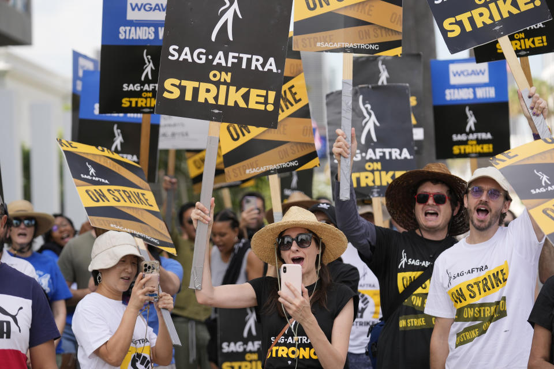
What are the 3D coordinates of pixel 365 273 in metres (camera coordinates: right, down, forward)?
(0.79, 0.79, 12.81)

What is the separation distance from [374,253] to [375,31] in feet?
5.51

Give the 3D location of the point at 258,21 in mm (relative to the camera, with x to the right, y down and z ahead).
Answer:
(-114, -999, 8727)

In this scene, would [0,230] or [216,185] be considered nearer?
[0,230]

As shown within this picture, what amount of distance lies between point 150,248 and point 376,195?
7.91 ft

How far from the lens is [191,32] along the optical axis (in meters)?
8.51

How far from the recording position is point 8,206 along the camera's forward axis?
14.7 metres

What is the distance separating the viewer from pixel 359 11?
34.2ft

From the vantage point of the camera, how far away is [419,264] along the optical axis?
9789mm

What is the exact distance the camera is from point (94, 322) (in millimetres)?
8703

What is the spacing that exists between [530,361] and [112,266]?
306 centimetres

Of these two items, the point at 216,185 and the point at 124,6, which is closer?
the point at 124,6

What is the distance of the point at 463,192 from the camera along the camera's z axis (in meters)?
10.4

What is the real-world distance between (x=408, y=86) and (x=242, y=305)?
226 inches

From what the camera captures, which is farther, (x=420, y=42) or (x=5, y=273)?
(x=420, y=42)

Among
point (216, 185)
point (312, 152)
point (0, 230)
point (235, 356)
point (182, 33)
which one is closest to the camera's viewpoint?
point (0, 230)

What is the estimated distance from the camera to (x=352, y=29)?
1035 cm

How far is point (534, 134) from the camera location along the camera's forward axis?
352 inches

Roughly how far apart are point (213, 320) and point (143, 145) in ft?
9.32

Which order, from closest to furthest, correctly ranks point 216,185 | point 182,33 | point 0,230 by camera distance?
point 0,230, point 182,33, point 216,185

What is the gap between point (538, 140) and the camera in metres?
7.93

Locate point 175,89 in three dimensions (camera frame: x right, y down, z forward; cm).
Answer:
(-60, -56, 841)

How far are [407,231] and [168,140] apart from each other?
27.1ft
